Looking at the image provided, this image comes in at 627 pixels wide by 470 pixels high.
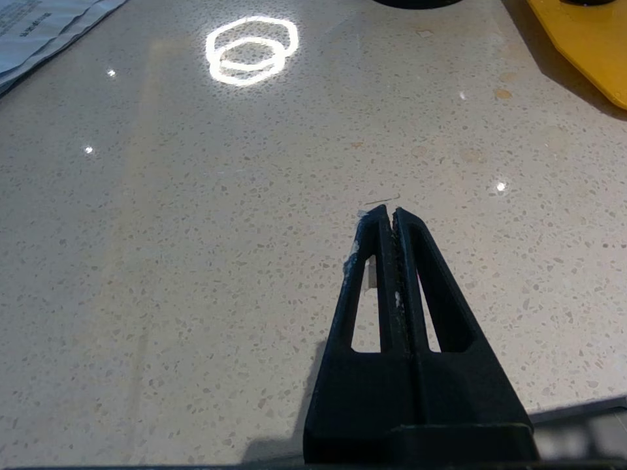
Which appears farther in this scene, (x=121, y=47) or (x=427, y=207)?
(x=121, y=47)

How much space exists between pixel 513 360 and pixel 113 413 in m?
0.223

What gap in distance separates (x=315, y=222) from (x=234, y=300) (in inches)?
2.98

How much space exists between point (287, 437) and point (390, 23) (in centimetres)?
39.9

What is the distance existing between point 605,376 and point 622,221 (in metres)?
0.112

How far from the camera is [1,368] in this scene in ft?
0.869

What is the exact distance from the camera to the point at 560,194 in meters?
0.284

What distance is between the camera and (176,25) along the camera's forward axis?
1.553ft

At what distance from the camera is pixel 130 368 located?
9.99 inches

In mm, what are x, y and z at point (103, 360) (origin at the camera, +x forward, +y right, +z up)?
(259, -123, -74)

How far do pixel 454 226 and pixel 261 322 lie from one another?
141mm

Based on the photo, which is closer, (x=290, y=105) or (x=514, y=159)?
(x=514, y=159)

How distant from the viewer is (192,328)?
26.3cm

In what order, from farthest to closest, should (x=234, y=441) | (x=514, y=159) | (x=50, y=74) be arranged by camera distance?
1. (x=50, y=74)
2. (x=514, y=159)
3. (x=234, y=441)

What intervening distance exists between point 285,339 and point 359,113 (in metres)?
0.202

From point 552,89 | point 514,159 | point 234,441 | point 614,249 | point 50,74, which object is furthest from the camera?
point 50,74

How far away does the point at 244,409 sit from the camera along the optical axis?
23.1cm

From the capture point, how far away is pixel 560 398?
21.1cm

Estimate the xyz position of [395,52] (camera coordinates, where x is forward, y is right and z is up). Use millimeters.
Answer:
(403, 80, 176)

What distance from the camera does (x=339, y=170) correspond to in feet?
1.052

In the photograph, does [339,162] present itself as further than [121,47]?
No

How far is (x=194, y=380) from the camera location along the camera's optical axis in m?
0.244

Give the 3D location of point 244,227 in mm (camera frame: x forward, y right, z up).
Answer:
(302, -48, 5)
